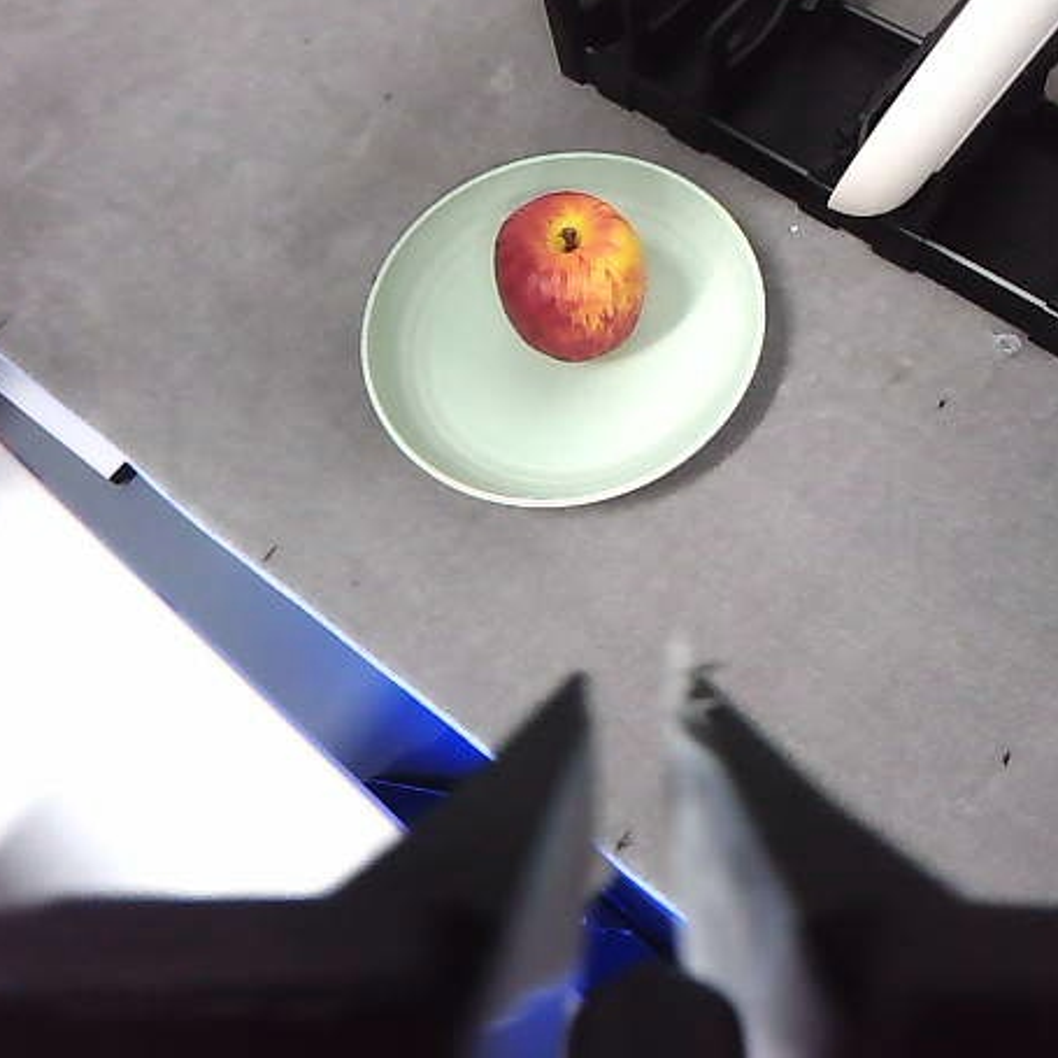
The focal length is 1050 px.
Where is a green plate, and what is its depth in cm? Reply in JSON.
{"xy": [510, 424], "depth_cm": 51.6}
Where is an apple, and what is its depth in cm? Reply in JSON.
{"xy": [570, 266], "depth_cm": 47.2}
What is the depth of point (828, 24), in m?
0.579
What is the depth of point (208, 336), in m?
0.560
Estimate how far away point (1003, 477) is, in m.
0.482
